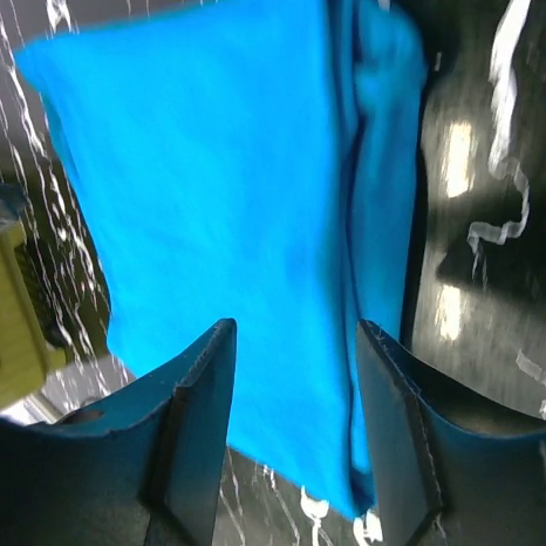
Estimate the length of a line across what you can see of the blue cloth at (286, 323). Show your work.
True span ≈ 20.1 cm
Edge pixels: (206, 5), (332, 504)
Span in pixels = √((332 − 206)² + (504 − 5)²) = 515 px
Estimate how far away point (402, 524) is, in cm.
8.5
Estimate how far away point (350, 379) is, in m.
0.17
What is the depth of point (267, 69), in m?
0.14
